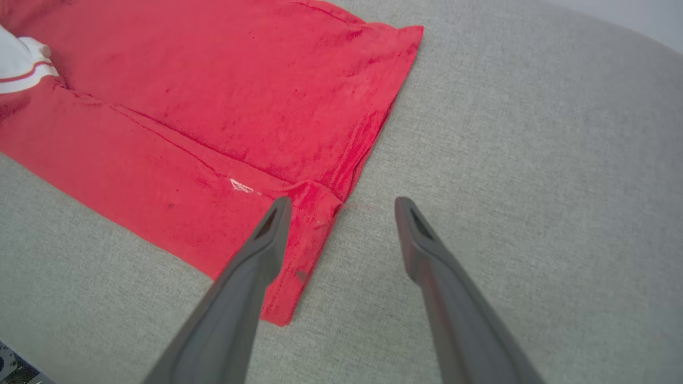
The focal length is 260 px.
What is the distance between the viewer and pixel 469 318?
0.202 ft

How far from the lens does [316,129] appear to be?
0.203 m

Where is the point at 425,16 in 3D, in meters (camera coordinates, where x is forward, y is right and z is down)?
(0.242, 0.081, -0.163)

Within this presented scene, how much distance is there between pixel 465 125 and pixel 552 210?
0.090 meters

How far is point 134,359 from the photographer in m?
0.180

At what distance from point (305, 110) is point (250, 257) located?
155 mm

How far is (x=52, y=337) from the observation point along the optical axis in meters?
0.190

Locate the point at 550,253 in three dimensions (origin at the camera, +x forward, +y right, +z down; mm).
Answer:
(179, 150, 45)

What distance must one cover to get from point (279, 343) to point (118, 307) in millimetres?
124

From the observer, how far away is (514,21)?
0.242 metres

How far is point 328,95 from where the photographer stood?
211 millimetres

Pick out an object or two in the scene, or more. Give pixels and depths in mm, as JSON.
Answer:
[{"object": "garment", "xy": [213, 106], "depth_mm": 211}]

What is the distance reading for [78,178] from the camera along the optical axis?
8.05 inches

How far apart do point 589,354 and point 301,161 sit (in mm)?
238

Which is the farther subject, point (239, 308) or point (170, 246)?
point (170, 246)

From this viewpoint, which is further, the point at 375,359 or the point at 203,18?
the point at 203,18

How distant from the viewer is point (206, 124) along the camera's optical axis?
0.207m

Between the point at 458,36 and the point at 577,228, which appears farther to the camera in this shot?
the point at 458,36
